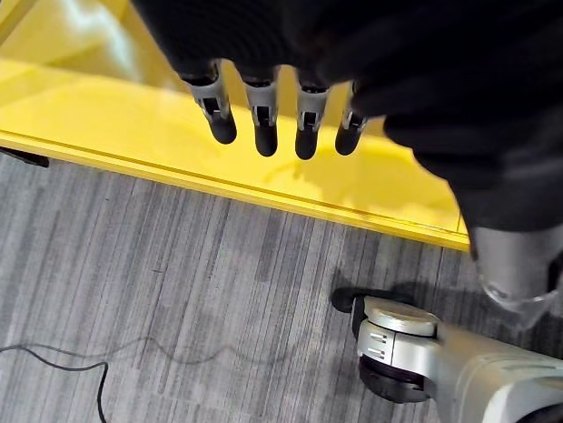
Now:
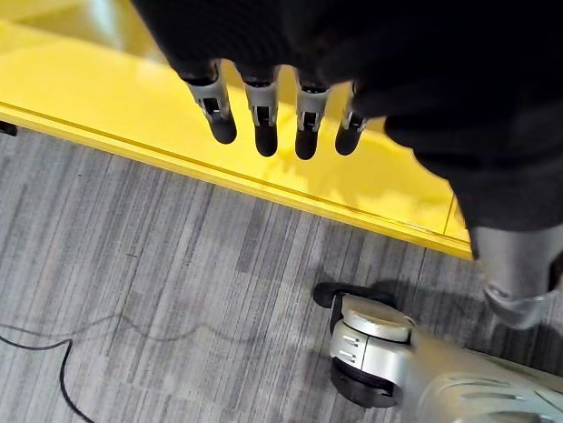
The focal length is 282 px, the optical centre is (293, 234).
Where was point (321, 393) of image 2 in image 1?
[346, 398]
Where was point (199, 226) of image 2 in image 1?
[218, 240]
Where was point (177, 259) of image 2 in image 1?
[199, 272]
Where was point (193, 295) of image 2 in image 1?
[216, 306]
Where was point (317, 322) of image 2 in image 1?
[337, 328]
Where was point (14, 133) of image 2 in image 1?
[47, 164]
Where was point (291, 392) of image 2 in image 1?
[316, 399]
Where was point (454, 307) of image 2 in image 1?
[477, 306]
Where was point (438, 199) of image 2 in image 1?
[447, 198]
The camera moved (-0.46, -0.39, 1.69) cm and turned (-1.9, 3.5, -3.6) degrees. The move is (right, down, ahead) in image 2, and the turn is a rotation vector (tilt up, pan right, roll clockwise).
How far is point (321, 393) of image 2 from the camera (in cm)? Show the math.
Match in image 1: (346, 398)
Lens distortion: small
With the camera's turn undone = (346, 398) rotated by (1.9, -3.5, 3.6) degrees = (318, 387)
Parallax in y = 387 - 393 = -6 px, too small to triangulate
Depth by eye ≈ 62.2 cm
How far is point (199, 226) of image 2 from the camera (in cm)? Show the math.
Match in image 1: (218, 240)
Lens distortion: small
With the camera's turn undone = (218, 240) rotated by (1.9, -3.5, 3.6) degrees = (199, 225)
Parallax in y = 225 - 226 = -1 px, too small to triangulate
Depth by eye ≈ 64.4 cm
